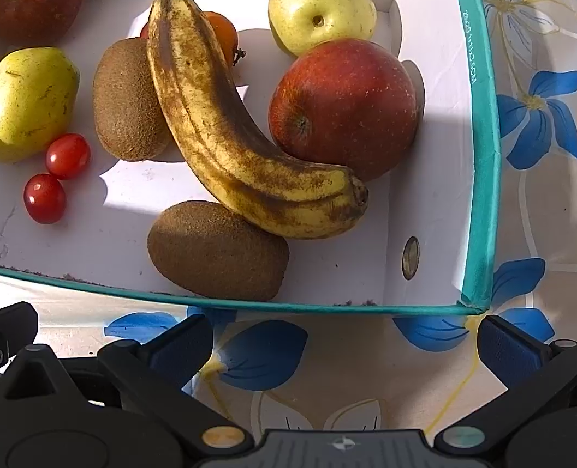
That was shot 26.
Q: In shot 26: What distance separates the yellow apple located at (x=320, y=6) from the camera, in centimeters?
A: around 18.2 cm
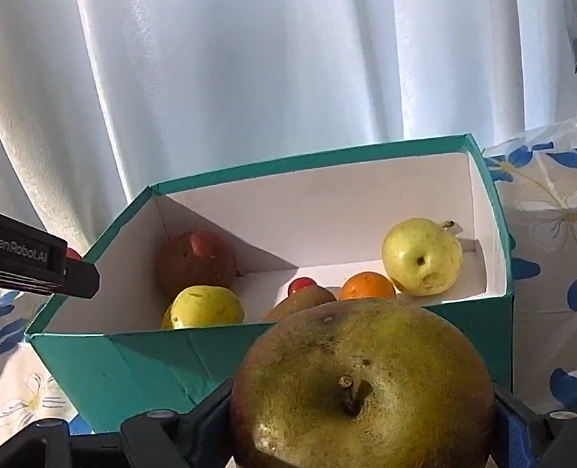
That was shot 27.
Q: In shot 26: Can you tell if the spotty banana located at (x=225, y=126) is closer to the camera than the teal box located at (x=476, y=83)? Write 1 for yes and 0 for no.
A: 0
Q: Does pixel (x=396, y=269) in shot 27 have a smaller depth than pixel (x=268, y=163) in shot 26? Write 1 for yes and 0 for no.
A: 0
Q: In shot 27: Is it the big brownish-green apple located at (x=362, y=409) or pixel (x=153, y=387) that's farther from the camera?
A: pixel (x=153, y=387)
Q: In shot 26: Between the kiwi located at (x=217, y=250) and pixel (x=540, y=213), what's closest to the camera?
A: the kiwi located at (x=217, y=250)
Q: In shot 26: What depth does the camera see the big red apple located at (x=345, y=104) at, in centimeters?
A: around 16.4 cm
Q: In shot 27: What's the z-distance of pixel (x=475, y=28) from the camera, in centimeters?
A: around 51.5 cm
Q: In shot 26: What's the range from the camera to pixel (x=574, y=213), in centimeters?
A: around 22.2 cm
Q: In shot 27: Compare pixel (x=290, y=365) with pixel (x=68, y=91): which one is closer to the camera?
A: pixel (x=290, y=365)
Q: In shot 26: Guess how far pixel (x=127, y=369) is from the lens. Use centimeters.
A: around 7.5 cm
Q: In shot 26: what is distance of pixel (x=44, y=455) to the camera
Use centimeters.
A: around 4.5 cm
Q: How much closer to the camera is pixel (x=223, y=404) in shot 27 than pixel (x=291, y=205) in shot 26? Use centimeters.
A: 4.9 cm
